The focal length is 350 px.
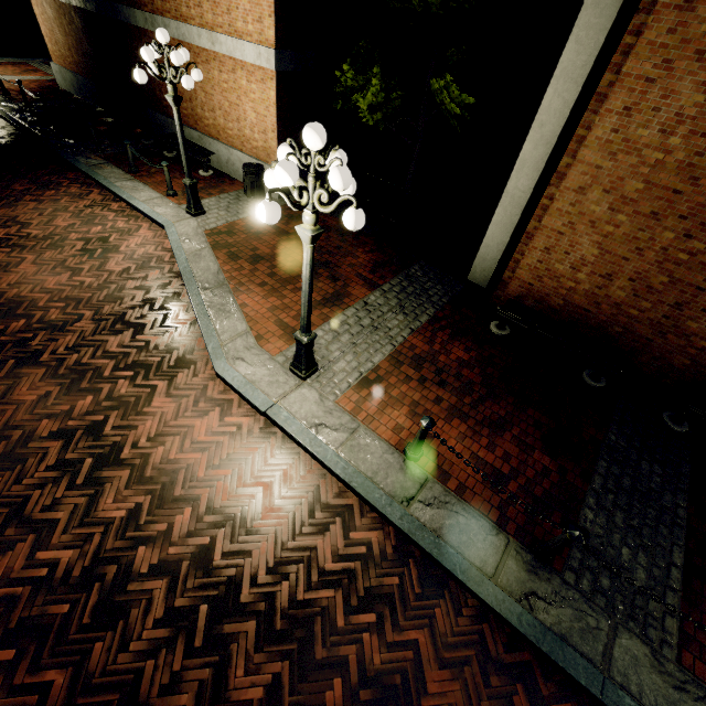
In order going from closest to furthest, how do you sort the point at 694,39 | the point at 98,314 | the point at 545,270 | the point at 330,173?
the point at 330,173, the point at 694,39, the point at 98,314, the point at 545,270

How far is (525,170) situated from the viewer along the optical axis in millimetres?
7098

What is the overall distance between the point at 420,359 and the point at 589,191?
4.05 meters

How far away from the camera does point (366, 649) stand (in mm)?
3727

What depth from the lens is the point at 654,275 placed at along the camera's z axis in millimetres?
6055

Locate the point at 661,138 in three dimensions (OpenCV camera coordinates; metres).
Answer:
(4.54, -3.16, 5.20)

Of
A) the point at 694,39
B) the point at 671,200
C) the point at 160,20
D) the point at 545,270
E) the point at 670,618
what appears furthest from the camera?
the point at 160,20

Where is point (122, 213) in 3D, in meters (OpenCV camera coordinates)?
(-6.04, -3.67, 9.27)

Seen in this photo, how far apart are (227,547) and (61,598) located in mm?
1661

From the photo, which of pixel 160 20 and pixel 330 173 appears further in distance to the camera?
pixel 160 20

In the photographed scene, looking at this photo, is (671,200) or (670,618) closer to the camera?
(670,618)

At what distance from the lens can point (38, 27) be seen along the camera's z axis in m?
25.8

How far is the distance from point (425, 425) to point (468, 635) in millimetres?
2331

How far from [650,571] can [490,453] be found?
2291 millimetres

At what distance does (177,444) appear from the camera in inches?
198

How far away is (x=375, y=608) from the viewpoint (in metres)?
3.99

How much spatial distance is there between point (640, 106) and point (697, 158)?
3.64 feet

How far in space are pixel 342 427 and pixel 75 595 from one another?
3.54 meters

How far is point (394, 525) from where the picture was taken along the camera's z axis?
4547 millimetres

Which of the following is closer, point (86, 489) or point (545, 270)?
point (86, 489)

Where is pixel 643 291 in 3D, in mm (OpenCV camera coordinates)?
(5163, -1087, 6270)

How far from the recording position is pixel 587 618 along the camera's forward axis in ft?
13.3

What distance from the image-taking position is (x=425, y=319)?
24.8 feet
